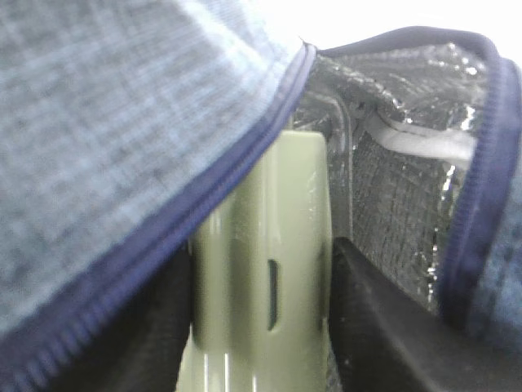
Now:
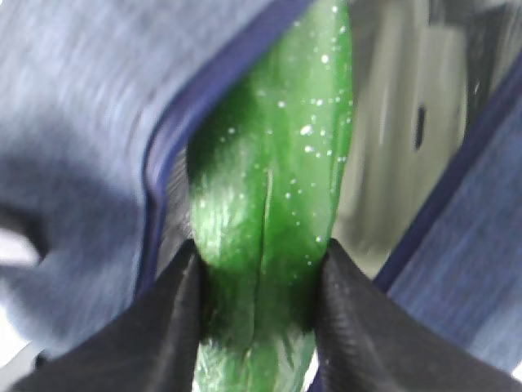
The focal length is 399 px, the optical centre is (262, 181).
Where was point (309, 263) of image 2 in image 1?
moved
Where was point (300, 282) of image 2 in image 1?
moved
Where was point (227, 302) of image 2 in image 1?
moved
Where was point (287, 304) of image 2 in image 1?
moved
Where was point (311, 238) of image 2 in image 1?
moved
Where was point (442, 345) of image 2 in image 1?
on the gripper
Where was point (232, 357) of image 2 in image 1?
out of view
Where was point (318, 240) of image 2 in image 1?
moved
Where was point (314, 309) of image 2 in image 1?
on the gripper
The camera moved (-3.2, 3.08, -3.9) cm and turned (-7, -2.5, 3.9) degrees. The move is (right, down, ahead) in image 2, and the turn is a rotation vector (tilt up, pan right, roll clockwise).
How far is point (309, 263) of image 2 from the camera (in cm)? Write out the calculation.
Same point in image 1: it moved, so can't triangulate
Depth by eye ≈ 9.9 cm
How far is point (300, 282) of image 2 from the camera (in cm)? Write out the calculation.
Same point in image 1: it moved, so can't triangulate
Depth by eye ≈ 9.9 cm
